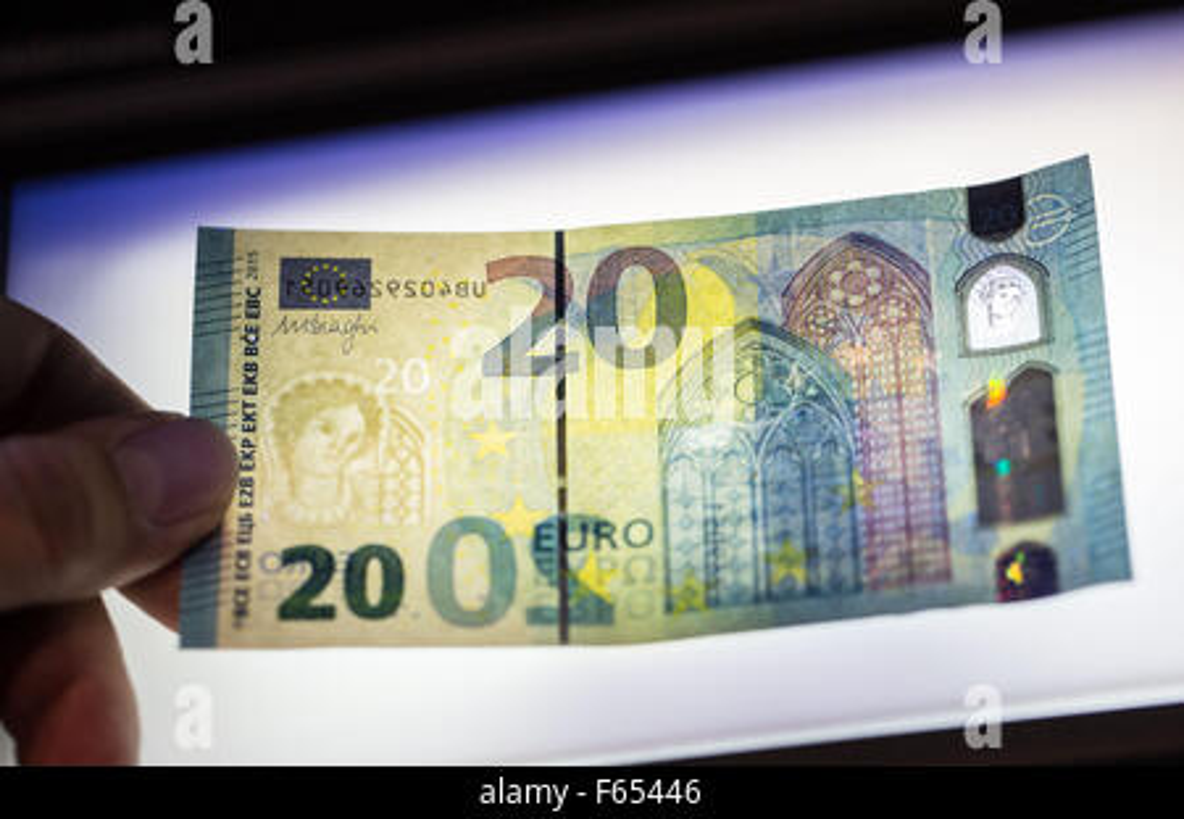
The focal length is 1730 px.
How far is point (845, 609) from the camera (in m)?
0.243
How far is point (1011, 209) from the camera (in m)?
0.249
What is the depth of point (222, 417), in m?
0.249
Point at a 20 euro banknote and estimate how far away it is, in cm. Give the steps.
Location: (656, 420)
Edge pixels: (238, 451), (1106, 388)
Size in the image = sqrt((1106 - 238)^2 + (451 - 388)^2) = 870 px
Actual size: about 12.5 cm
Distance = focal length * actual size / size in the image = 1730 * 12.5 / 870 = 24.9 cm
